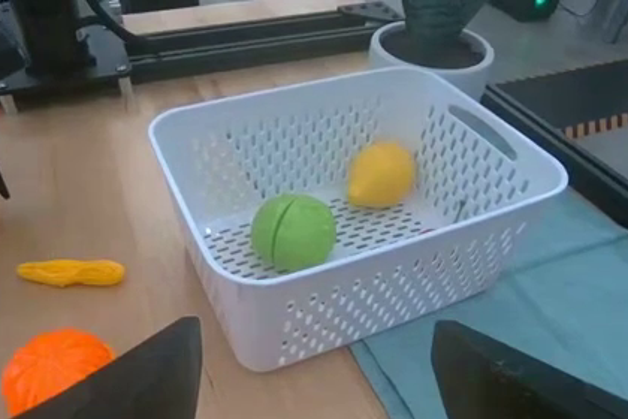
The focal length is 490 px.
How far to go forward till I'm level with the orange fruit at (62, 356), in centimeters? approximately 10.3 cm
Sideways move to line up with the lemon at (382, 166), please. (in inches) 2.4 in right
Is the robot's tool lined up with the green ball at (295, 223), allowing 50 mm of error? yes
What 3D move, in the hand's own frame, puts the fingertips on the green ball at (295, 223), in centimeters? 0.1 cm right / 2.3 cm down / 18.2 cm forward
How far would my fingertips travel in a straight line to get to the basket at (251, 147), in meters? approximately 0.235 m
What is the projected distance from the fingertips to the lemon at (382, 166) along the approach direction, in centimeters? approximately 24.1 cm
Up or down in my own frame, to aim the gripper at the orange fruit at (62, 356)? down
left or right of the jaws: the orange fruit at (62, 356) left
